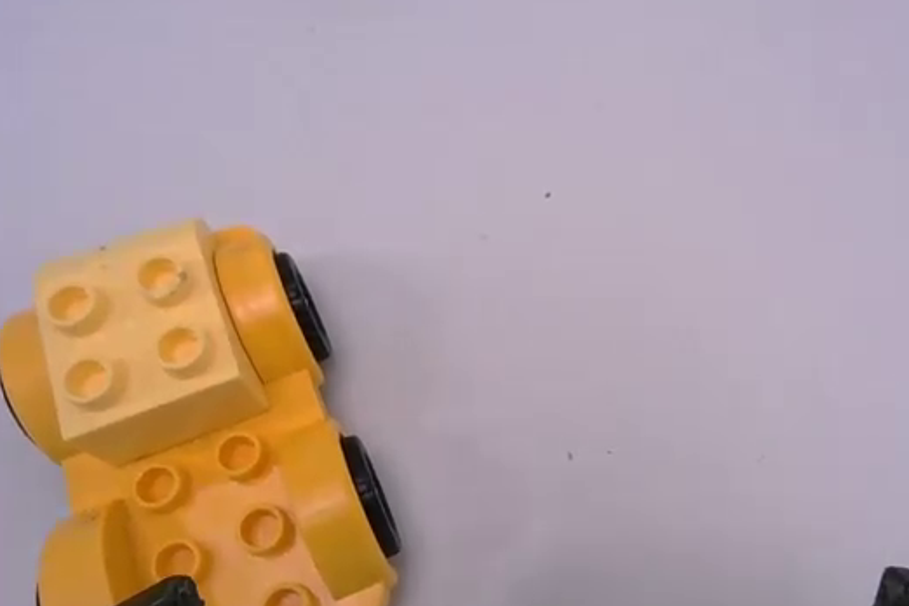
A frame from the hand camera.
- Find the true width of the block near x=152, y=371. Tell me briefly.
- Somewhere near 3.2 centimeters.
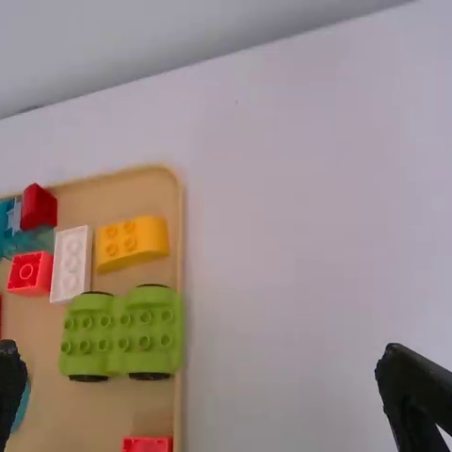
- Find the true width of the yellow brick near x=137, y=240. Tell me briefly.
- Somewhere near 3.5 centimeters.
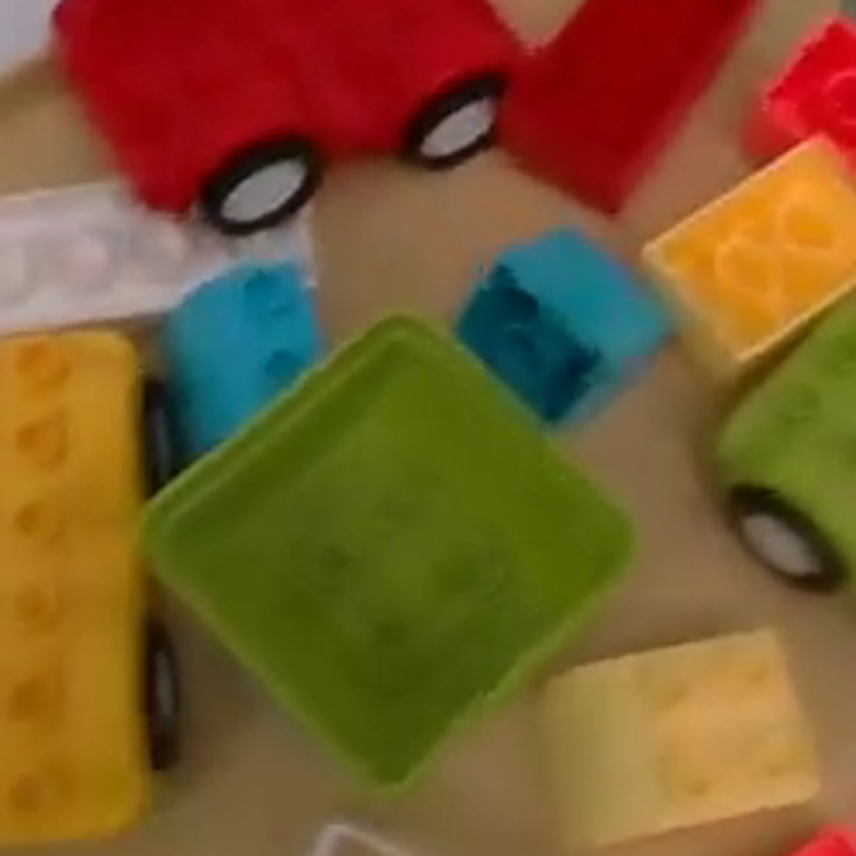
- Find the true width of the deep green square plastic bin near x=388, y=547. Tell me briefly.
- Somewhere near 6.4 centimeters.
